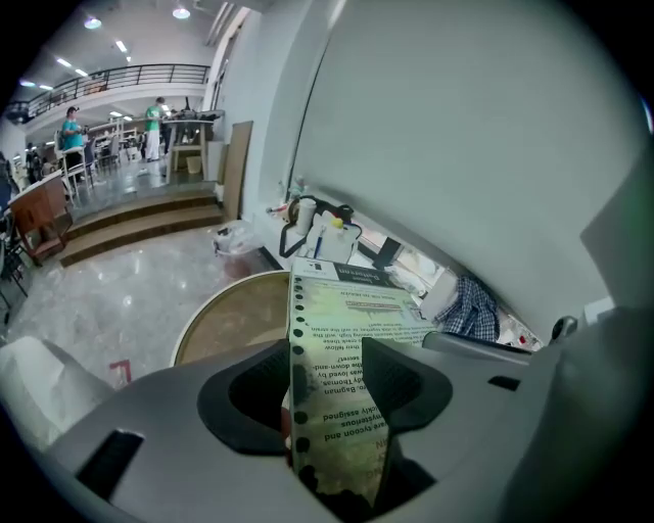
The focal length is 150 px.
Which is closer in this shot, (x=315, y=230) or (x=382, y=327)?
(x=382, y=327)

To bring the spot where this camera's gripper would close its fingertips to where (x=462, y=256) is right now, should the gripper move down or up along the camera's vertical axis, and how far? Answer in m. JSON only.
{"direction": "up", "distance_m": 0.072}

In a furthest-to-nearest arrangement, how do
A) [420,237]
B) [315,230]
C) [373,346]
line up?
[315,230]
[420,237]
[373,346]

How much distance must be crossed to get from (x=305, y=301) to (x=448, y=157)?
0.671 meters

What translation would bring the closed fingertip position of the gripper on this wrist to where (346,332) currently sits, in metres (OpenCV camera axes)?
(0.010, 0.003, 0.005)

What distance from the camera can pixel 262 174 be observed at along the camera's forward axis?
3.102 feet

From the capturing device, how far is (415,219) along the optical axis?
1.812ft

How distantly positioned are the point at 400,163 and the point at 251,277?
2.313 feet

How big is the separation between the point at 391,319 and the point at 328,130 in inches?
39.75

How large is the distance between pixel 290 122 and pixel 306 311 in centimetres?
122.5

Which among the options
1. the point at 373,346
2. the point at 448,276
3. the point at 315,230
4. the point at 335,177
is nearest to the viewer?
the point at 373,346

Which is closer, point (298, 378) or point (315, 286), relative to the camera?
point (298, 378)

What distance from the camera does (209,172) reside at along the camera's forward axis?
1.536 m

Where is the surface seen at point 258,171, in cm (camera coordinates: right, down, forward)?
(-47.5, -65.0, 95.5)

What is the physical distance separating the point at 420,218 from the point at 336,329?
60.3 centimetres

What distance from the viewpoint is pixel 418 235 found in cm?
56.1

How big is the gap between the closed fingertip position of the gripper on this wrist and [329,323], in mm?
10

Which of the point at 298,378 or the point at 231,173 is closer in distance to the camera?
the point at 298,378

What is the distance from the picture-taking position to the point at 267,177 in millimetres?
981

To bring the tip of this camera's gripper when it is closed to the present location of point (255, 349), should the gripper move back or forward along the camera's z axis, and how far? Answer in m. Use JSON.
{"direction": "back", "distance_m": 0.038}

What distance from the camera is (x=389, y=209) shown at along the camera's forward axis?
624 mm

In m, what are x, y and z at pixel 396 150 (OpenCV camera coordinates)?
(0.301, -0.465, 0.523)

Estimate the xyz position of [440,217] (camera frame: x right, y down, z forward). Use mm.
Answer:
(430, -166, 478)

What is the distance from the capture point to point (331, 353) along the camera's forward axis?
10.2cm

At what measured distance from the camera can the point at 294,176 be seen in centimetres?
104.1

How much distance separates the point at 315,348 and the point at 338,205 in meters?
0.820

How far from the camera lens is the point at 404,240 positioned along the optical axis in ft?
2.013
